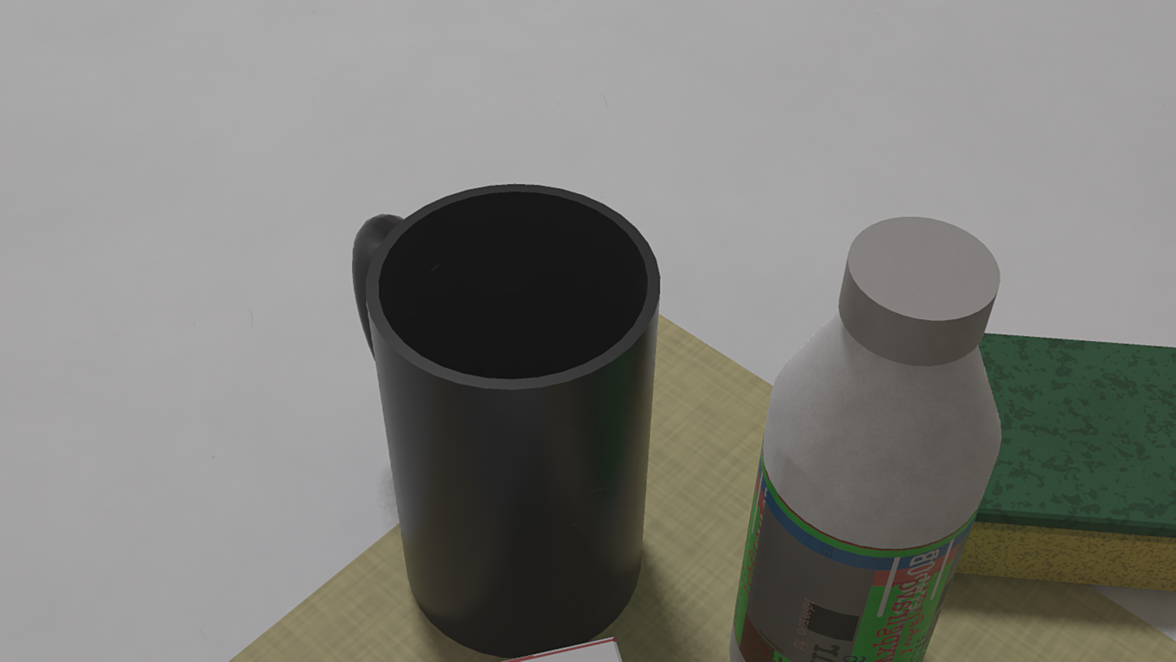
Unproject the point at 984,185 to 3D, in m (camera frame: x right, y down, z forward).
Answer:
(0.152, -0.056, 0.521)

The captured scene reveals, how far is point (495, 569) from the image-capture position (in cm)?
34.6

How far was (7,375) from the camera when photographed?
0.448m

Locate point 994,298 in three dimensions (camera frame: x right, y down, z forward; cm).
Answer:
(7.9, -0.6, 26.5)

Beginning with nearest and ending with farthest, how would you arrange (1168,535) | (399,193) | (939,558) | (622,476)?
1. (939,558)
2. (622,476)
3. (1168,535)
4. (399,193)

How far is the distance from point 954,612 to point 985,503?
3.6cm

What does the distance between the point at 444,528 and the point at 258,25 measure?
326mm

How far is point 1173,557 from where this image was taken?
38.1cm

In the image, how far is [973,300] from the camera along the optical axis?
26.4cm

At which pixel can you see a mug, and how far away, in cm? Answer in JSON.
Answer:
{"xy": [515, 454], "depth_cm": 31.1}

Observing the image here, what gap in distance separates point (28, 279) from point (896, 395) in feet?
1.087

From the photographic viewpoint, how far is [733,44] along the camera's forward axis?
0.584 m

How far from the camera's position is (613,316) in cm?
35.6

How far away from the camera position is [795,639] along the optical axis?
1.090 ft

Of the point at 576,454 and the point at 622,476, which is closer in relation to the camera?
the point at 576,454

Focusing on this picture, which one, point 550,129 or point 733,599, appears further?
point 550,129

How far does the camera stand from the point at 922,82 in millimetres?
566

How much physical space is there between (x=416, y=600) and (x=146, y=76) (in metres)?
0.286
